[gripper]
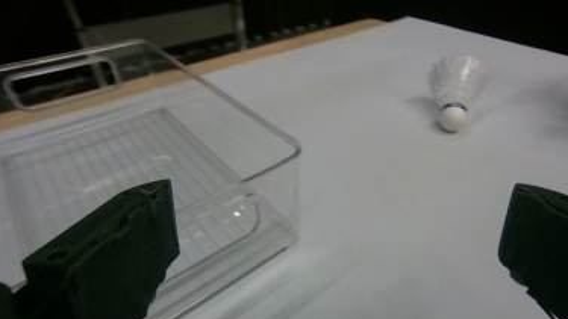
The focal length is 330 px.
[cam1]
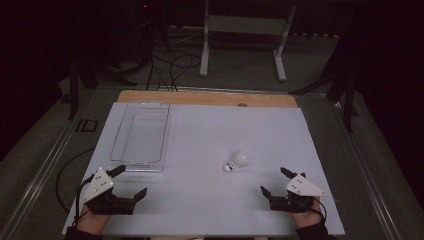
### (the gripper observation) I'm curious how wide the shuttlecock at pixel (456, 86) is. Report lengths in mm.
About 47 mm.

